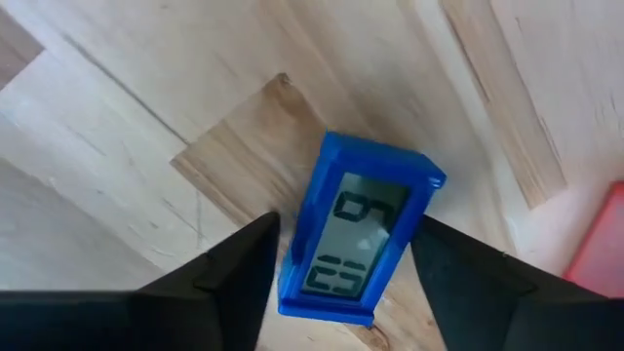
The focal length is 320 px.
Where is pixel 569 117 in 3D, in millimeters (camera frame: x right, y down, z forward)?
(79, -19, 96)

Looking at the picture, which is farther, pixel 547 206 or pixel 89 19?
pixel 547 206

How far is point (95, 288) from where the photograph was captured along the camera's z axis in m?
0.10

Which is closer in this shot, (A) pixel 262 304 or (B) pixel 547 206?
(A) pixel 262 304

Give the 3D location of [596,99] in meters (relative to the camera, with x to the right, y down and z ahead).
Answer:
(0.086, -0.024, 0.095)

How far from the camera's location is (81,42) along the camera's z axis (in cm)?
6.6

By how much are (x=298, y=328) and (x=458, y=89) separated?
0.324ft

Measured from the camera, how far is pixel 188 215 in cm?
9.0

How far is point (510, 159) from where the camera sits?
0.326 feet

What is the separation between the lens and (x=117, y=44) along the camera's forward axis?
0.222 feet

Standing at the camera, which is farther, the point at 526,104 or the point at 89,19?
the point at 526,104

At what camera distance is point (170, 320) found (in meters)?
0.04

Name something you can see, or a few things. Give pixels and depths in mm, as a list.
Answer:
- small blue plastic digital clock [356, 234]: 87 mm

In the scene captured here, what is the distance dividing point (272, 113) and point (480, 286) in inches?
2.46

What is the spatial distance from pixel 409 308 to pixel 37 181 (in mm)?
127

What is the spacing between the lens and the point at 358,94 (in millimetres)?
82

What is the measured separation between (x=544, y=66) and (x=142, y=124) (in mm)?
108

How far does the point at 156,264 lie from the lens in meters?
0.10
